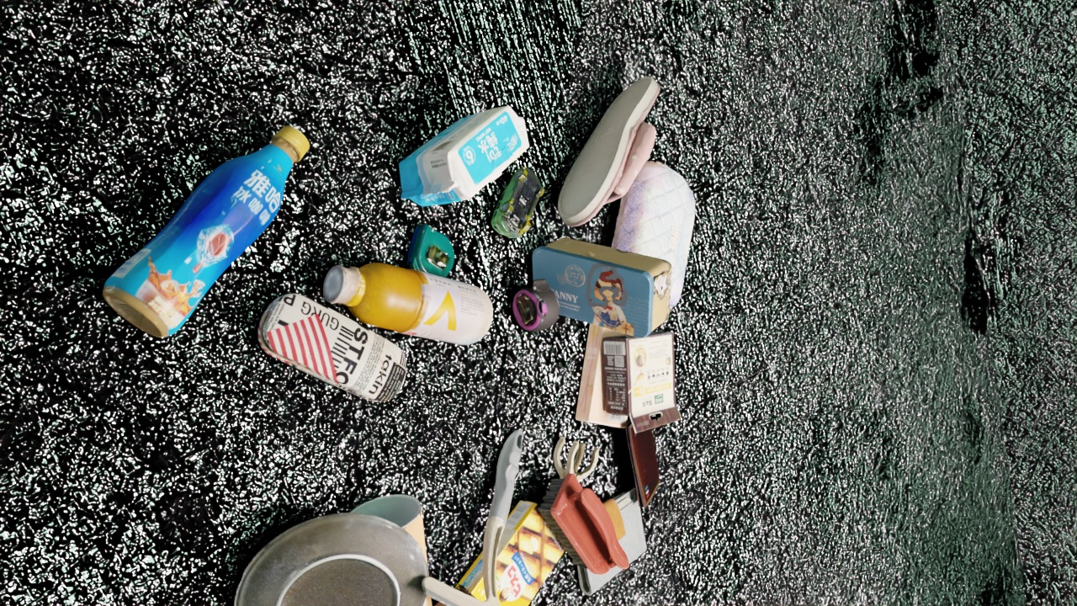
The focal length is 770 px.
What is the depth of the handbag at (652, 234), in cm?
110.6
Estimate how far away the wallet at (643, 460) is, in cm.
111.1
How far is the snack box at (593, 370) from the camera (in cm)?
107.2
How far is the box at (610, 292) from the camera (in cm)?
94.6
